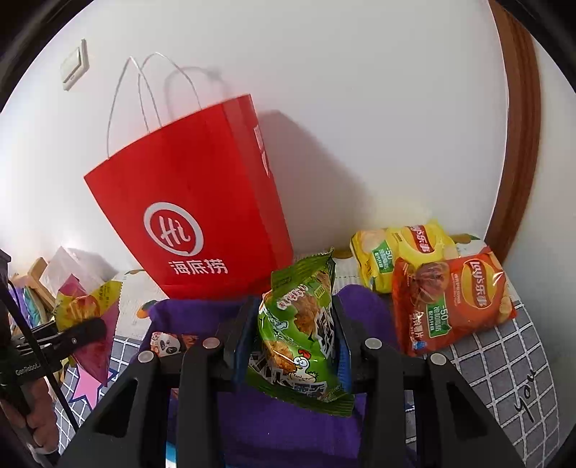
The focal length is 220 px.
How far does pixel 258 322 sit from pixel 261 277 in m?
0.197

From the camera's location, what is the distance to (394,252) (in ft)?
0.920

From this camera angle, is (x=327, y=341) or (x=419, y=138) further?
(x=419, y=138)

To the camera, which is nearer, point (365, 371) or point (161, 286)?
point (365, 371)

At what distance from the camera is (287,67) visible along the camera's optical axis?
0.221 metres

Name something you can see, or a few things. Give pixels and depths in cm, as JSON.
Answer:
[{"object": "panda packet", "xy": [167, 342], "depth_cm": 23.6}, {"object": "red chip bag", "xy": [453, 298], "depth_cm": 20.4}, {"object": "green snack bag", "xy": [298, 324], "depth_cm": 8.6}, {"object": "purple cloth", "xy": [288, 424], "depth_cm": 18.1}, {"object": "yellow chip bag", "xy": [399, 252], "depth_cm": 27.9}, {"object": "red paper bag", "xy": [194, 216], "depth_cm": 22.3}]

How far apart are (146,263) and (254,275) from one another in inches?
6.99

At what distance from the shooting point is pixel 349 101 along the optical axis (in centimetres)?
25.0

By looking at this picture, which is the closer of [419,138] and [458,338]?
[458,338]

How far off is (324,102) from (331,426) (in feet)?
1.272

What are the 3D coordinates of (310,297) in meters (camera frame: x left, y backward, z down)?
(-0.008, -0.095, 0.023)

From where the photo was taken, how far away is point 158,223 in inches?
9.12

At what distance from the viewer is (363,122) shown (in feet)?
0.878

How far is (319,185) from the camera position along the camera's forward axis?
13.16 inches

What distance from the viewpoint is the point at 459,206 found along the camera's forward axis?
0.343m

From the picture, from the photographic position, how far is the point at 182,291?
1.069ft

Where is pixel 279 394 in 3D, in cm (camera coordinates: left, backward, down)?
(0.6, -8.6, 6.9)

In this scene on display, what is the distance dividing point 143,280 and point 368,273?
46.8cm
